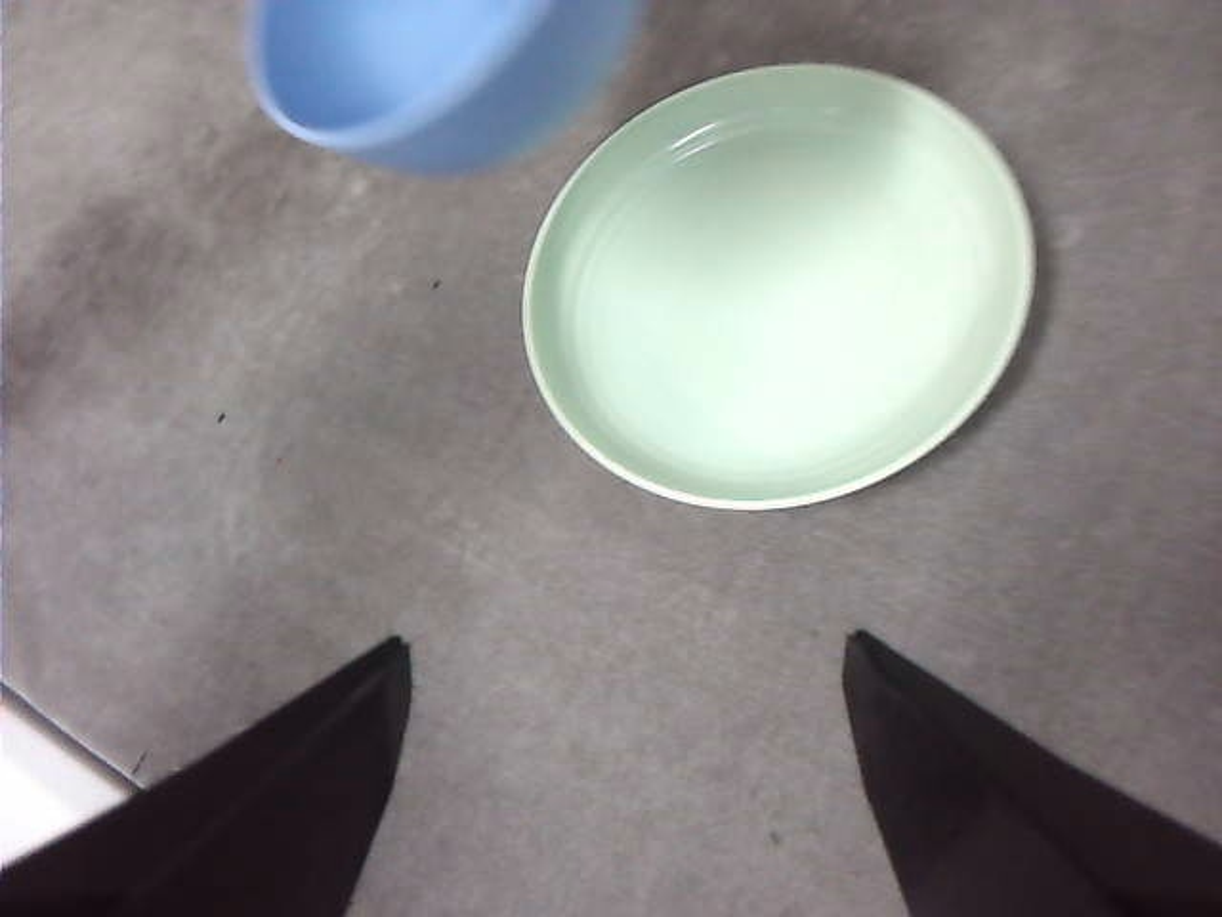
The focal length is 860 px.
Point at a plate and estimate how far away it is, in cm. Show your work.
Position in the image: (783, 287)
Edges: (527, 354), (1029, 220)
Span in the image = sqrt((1029 - 527)^2 + (354 - 220)^2) = 520 px
Actual span ≈ 20.0 cm
Distance from the camera = focal length * actual span / span in the image = 860 * 20.0 / 520 = 33.1 cm
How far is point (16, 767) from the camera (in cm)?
38.0
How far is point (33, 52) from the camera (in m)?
0.560
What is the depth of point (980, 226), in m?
0.340
